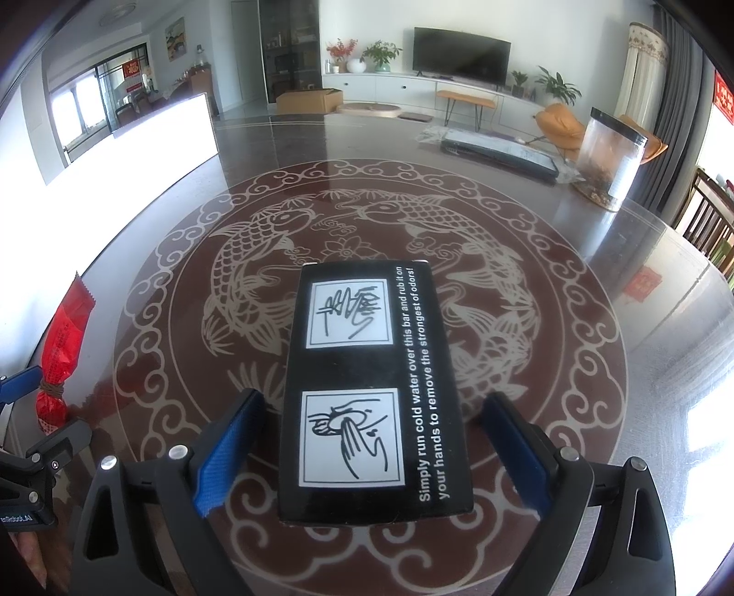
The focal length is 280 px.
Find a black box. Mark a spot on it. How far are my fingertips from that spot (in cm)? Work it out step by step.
Where the fingertips would meet: at (373, 392), depth ≈ 12.9 cm
Black box: at (374, 390), depth ≈ 8.8 cm
Forward = object depth − fingertip depth = 8.8 − 12.9 = -4.1 cm
Right of the fingertips ≈ 0.0 cm
Down from the fingertips ≈ -1.3 cm
Total distance = √(forward² + right² + down²) = √((-4.1)² + 0.0² + (-1.3)²) = 4.3 cm
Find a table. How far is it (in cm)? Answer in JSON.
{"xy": [574, 257], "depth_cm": 18.5}
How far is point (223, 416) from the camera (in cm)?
8.7
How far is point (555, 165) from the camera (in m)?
0.28
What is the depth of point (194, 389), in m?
0.12
